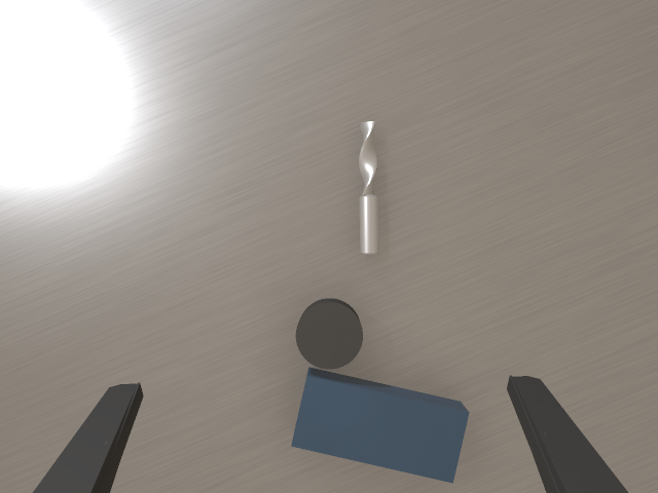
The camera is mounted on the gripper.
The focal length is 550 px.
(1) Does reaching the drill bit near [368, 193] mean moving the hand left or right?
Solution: right
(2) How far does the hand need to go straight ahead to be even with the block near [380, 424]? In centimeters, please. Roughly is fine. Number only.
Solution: 12
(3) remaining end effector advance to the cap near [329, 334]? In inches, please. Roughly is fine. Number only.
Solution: 6
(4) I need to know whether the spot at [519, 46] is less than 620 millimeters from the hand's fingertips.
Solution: Yes
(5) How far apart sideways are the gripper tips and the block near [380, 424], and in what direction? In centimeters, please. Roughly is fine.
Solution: 4 to the right
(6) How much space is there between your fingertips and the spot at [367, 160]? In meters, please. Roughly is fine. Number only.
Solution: 0.23
